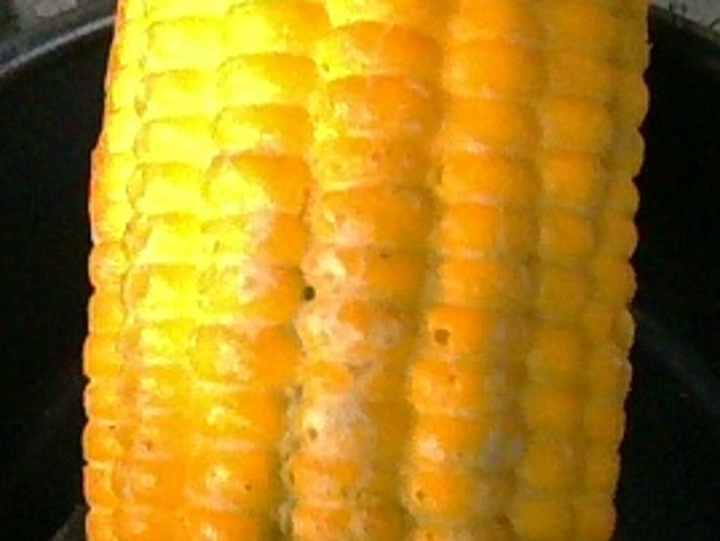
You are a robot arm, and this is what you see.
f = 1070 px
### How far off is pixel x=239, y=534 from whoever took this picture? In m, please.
0.073 m

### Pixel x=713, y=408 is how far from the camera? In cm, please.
17.9 cm

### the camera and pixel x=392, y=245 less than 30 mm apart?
no

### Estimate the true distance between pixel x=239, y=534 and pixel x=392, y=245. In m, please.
0.022 m

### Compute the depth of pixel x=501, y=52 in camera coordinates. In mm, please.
77 mm

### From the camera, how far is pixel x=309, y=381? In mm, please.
73 mm

